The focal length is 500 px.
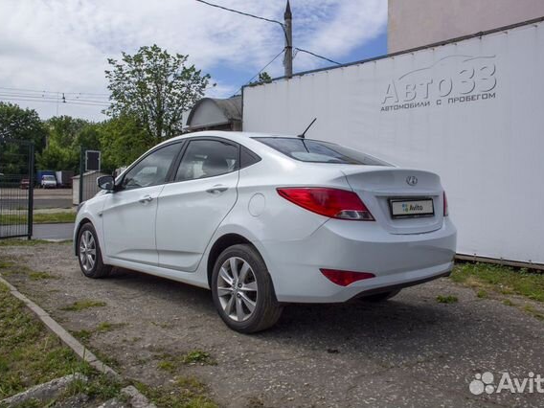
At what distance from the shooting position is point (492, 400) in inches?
109

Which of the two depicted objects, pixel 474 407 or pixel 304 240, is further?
pixel 304 240

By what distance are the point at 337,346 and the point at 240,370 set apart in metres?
0.81

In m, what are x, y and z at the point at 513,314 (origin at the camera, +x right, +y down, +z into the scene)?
(2.22, 1.01, 4.59)

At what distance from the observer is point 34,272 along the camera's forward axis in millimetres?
6200

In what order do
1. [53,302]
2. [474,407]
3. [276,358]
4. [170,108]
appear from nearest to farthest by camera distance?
1. [474,407]
2. [276,358]
3. [53,302]
4. [170,108]

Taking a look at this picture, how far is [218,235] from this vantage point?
3.94 metres

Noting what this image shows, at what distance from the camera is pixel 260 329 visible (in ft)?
12.1

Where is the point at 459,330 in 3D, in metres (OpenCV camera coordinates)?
(1.51, 1.02, 4.02)

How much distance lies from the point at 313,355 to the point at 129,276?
3.36 meters

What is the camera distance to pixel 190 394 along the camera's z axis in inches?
110

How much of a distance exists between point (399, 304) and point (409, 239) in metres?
1.47

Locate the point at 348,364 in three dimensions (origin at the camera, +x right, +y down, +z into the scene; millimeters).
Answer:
(499, 1051, 3258)

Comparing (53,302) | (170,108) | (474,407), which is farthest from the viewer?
(170,108)

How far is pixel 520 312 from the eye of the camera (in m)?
4.66

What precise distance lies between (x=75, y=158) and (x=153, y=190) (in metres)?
72.4

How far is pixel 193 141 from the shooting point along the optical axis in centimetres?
472

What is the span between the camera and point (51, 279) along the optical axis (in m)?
5.82

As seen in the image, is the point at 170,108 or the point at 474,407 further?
the point at 170,108

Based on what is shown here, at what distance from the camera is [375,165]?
4045mm

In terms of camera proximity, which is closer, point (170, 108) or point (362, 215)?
point (362, 215)

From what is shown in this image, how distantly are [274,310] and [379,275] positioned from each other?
2.65ft

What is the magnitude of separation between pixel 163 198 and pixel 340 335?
2048mm
